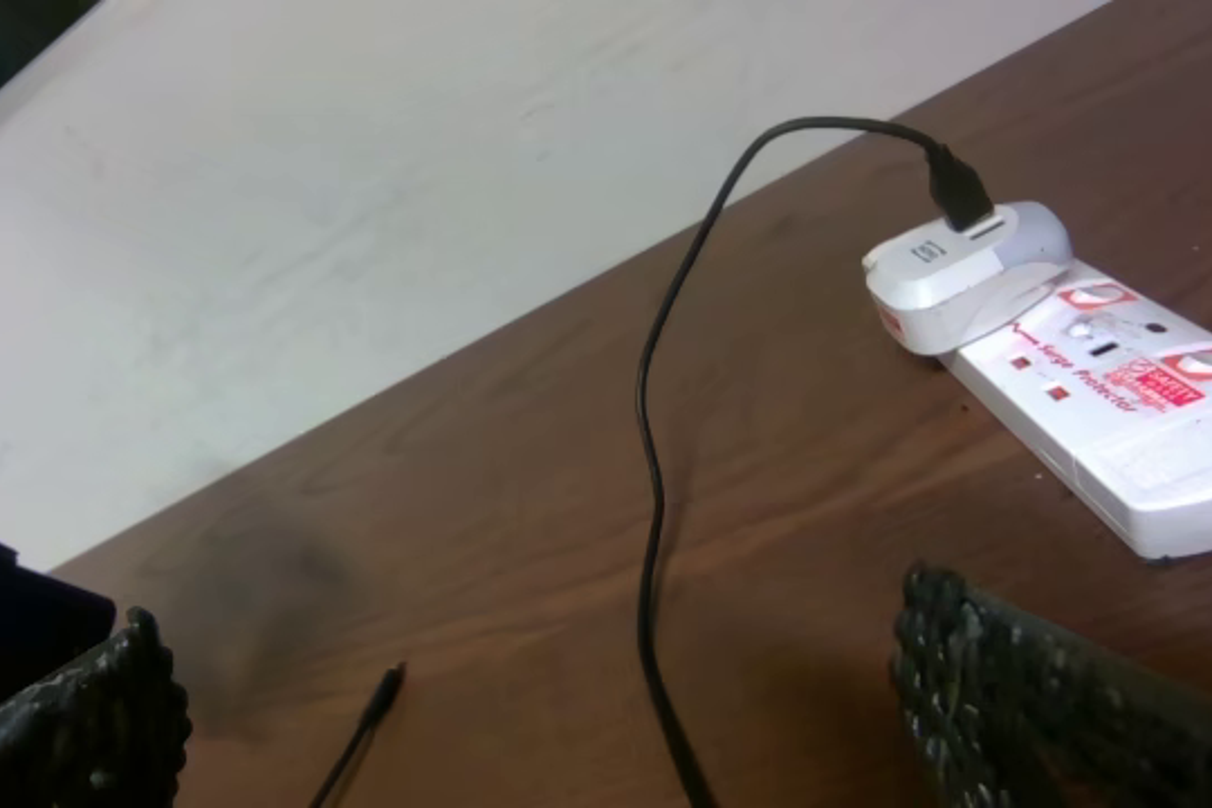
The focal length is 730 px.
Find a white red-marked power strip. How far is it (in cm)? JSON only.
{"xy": [1098, 373], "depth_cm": 24.6}
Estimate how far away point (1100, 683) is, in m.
0.066
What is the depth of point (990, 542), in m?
0.249
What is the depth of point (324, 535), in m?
0.520
